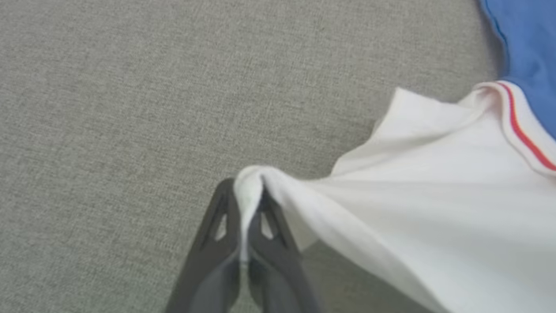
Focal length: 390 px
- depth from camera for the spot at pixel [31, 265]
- approximately 13.1 centimetres
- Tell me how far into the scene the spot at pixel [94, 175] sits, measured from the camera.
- approximately 15.2 centimetres
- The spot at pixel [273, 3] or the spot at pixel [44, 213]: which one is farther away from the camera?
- the spot at pixel [273, 3]
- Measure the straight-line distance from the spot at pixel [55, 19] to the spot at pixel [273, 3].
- approximately 12.5 centimetres
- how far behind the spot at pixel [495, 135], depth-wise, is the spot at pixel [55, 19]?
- approximately 2.9 centimetres
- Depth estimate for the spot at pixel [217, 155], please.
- approximately 16.5 centimetres
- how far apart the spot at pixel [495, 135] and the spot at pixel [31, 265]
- approximately 19.4 centimetres
